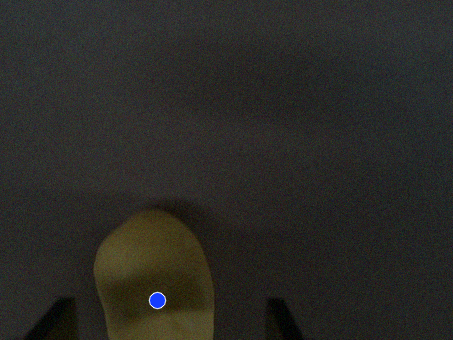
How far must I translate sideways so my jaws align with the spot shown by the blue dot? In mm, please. Probably 5 mm to the left.
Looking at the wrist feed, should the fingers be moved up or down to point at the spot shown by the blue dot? The gripper should go up.
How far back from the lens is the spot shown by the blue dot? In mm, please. Approximately 147 mm.
